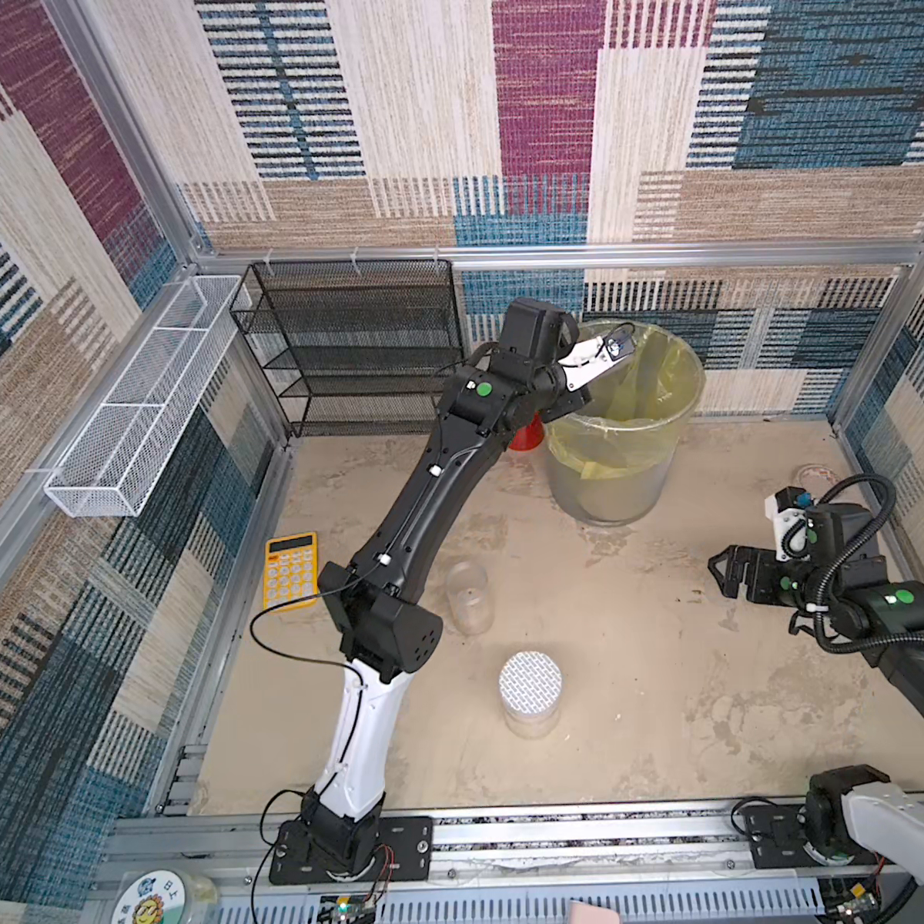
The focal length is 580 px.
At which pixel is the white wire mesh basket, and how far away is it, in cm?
(202, 316), 93.4 cm
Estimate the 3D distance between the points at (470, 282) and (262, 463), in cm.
57.8
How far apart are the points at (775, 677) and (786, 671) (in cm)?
2.2
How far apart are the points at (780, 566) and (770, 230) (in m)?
0.571
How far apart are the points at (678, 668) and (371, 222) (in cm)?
84.9
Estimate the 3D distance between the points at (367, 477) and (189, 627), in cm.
39.3
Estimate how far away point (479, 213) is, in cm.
91.7
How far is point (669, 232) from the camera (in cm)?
95.2
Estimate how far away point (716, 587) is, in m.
0.990
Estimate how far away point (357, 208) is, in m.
0.904
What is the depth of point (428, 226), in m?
0.933
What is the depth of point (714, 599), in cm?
96.8
